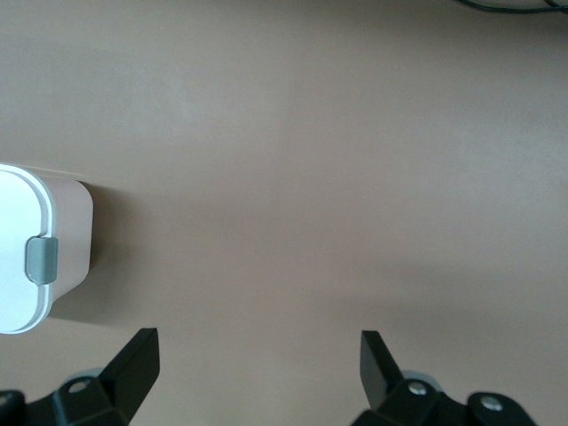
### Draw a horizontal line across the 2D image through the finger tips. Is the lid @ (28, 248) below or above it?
Above.

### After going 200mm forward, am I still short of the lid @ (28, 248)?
Yes.

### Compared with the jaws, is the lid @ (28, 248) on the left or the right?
Left.

